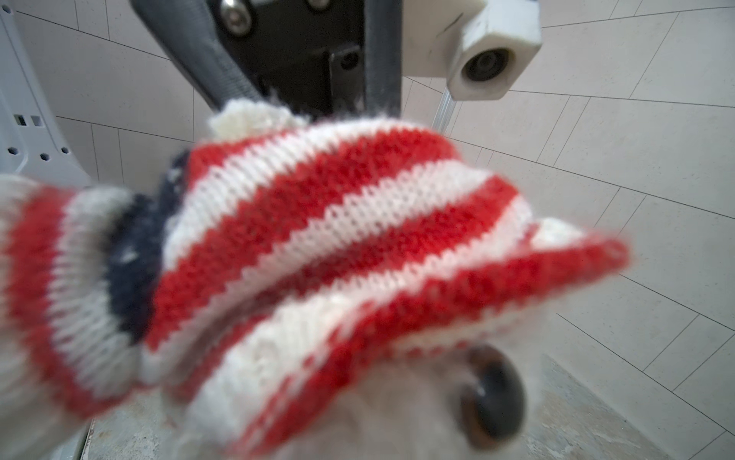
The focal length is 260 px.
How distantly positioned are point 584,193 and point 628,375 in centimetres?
32.1

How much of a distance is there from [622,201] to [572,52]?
0.997 feet

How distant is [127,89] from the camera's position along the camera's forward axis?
478 millimetres

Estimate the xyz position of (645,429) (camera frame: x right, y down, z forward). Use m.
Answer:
(0.502, 0.289, 0.443)

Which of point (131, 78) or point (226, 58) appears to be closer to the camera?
point (226, 58)

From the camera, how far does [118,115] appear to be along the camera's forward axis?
0.488 m

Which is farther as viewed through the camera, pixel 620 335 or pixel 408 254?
pixel 620 335

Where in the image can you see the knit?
[318,219]

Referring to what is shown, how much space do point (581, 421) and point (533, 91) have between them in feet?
2.057

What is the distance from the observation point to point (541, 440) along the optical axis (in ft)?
1.189

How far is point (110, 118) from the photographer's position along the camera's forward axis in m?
0.485

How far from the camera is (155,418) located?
26.2 centimetres

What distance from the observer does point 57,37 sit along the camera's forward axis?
0.419m

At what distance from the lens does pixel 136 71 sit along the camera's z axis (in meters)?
0.474

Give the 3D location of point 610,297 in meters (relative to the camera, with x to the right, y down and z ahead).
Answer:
(0.482, 0.086, 0.484)

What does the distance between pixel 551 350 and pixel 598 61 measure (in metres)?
0.549

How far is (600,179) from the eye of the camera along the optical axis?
0.497 meters
